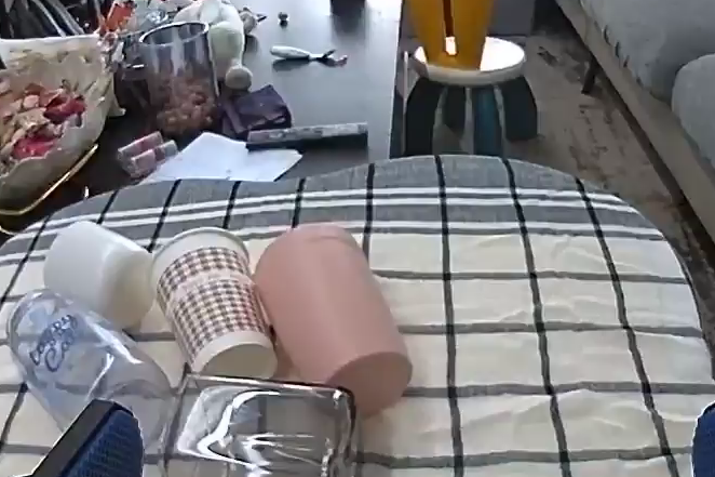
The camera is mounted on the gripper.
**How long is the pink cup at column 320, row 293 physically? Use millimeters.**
Approx. 119 mm.

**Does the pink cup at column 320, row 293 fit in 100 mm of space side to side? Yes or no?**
Yes.

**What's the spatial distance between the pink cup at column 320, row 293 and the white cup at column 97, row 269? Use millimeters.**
Approx. 159 mm.

